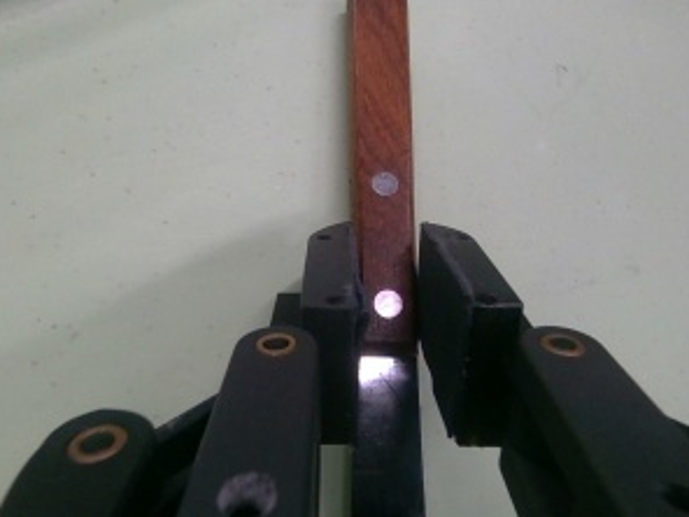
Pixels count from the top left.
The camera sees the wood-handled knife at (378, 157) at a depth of 4.1 inches.
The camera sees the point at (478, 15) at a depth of 6.6 inches.
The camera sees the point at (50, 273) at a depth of 3.6 inches.
